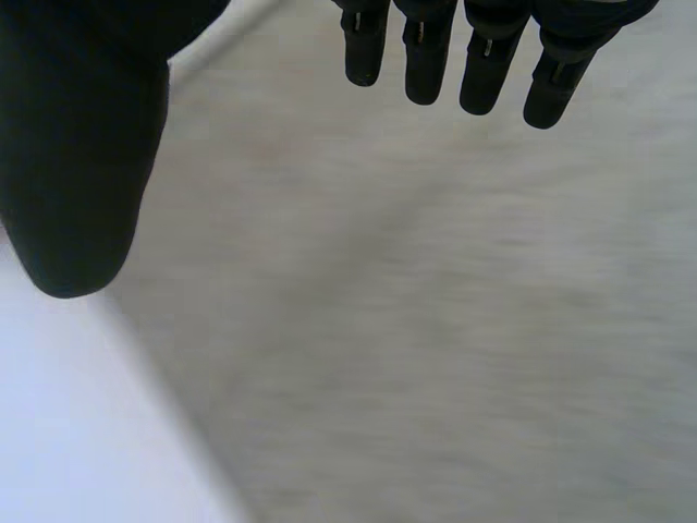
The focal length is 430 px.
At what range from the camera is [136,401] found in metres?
0.640

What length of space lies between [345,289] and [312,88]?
1.313 feet

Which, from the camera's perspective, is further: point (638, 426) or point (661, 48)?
point (661, 48)

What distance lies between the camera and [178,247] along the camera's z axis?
2.367 ft

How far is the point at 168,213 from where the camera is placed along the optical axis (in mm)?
747

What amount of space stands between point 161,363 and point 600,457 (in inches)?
24.81

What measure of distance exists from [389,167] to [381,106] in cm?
13.0

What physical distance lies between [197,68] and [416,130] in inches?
18.24

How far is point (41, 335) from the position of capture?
25.78 inches

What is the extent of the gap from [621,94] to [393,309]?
1.811ft

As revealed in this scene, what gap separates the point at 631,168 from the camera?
0.689 meters

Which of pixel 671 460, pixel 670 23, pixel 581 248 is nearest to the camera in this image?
pixel 671 460

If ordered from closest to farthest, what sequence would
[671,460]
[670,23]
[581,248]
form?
1. [671,460]
2. [581,248]
3. [670,23]

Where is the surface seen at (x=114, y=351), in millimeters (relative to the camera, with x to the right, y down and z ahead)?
(-361, 147, 670)

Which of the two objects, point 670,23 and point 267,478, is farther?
point 670,23

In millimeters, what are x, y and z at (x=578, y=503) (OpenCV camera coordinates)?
(297, 312, 538)

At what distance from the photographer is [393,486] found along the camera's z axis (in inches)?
22.26

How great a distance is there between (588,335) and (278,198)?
523mm

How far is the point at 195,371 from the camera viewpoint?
64.6cm

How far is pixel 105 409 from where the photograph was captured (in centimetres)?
63.8

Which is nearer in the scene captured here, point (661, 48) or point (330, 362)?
point (330, 362)

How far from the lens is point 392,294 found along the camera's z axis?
657 millimetres

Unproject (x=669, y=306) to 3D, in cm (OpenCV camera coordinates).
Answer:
(46.5, 7.0, 60.9)
